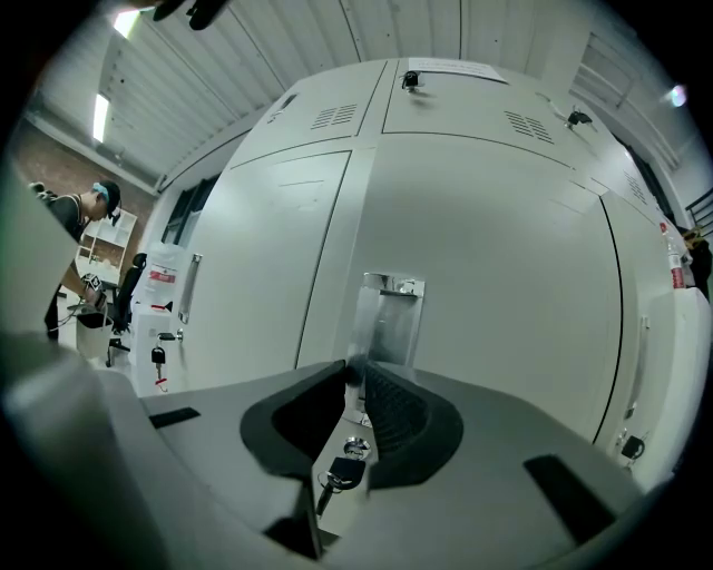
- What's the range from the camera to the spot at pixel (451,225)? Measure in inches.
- Depth: 4.6 in.
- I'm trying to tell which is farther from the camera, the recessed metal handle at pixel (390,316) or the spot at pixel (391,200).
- I'd go with the spot at pixel (391,200).
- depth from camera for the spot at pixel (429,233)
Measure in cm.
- Its depth is about 12.0 cm.
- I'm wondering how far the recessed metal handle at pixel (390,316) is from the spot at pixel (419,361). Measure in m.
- approx 0.035 m
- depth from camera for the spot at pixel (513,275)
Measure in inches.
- The camera is 3.8 in from the spot at pixel (513,275).
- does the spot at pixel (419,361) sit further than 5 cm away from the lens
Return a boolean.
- True
